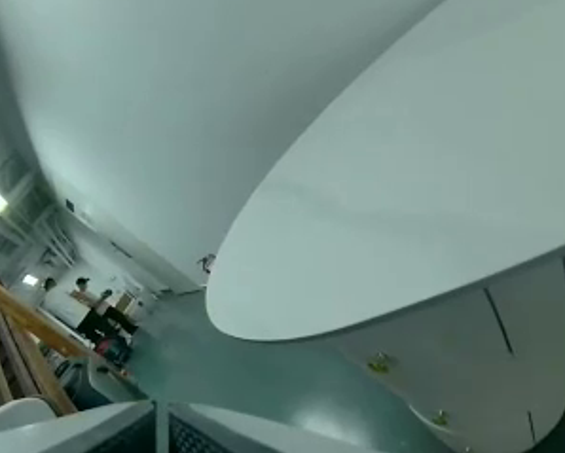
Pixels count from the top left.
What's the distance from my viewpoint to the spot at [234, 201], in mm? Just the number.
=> 1338
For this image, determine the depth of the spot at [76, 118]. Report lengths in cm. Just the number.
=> 129.4
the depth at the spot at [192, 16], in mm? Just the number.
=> 682
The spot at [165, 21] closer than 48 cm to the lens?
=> No.
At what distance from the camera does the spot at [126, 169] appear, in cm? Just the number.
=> 155.0
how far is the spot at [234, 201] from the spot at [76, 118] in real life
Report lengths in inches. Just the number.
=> 40.7
